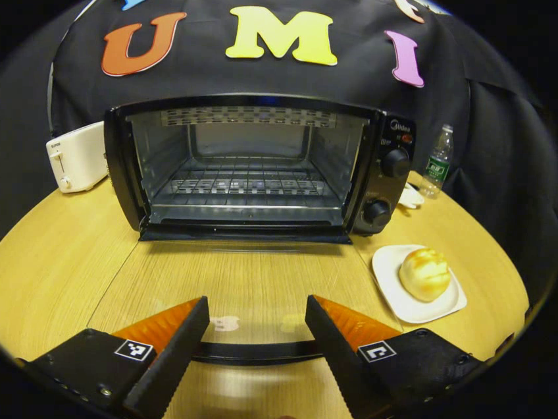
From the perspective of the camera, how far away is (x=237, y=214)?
248 millimetres

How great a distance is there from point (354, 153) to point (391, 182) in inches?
2.14

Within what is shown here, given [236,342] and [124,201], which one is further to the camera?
[124,201]

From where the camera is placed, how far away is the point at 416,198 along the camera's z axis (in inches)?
14.62

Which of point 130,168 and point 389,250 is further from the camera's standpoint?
point 389,250

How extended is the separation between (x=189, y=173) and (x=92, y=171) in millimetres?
264

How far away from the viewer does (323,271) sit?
0.223m

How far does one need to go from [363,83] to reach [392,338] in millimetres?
689

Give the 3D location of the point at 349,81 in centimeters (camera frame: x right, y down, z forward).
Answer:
(21.7, -42.9, 48.9)

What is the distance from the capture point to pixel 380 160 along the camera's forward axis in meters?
0.190

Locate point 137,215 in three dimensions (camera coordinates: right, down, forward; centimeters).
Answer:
(-16.5, 0.7, 20.5)

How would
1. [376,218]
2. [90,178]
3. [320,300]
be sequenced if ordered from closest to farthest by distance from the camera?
[320,300], [376,218], [90,178]

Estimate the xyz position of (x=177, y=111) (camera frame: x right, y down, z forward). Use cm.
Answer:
(-8.9, -10.2, 15.3)

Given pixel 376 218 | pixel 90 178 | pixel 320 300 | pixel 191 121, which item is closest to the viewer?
pixel 320 300

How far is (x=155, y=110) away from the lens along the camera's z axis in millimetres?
144

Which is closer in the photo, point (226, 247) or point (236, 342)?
point (236, 342)

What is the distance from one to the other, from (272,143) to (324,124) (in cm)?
21.6

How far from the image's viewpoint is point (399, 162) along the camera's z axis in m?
0.181

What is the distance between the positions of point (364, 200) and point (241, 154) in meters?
0.259

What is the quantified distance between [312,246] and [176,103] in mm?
234

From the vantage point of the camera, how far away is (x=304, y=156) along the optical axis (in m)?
0.390

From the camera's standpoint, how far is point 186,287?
0.186 m

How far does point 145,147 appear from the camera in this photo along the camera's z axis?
0.189 metres
